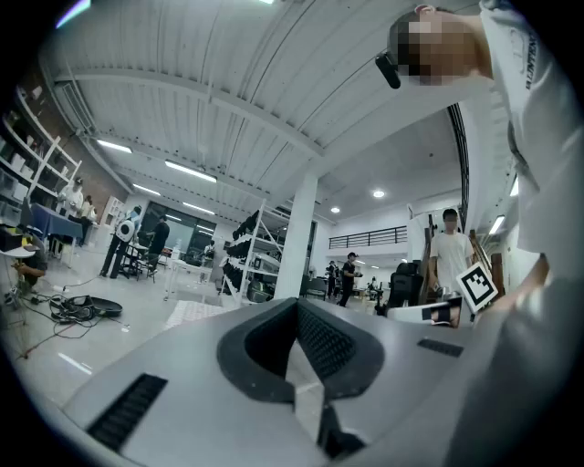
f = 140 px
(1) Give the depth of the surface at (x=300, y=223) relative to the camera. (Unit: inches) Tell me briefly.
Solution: In this image, the depth of the surface at (x=300, y=223) is roughly 85.6 in.
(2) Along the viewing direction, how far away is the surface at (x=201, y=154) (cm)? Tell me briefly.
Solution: The camera sees the surface at (x=201, y=154) at a depth of 261.3 cm.
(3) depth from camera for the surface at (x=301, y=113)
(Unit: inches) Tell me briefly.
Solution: Along the camera's viewing axis, the surface at (x=301, y=113) is 63.9 in out.
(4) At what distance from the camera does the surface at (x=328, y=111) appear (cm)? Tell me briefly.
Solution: The range from the camera to the surface at (x=328, y=111) is 152.9 cm.
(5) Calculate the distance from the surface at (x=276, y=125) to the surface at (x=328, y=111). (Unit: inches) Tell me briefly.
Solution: The real-world distance between the surface at (x=276, y=125) and the surface at (x=328, y=111) is approximately 29.7 in.
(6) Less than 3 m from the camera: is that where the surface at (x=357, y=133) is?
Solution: Yes
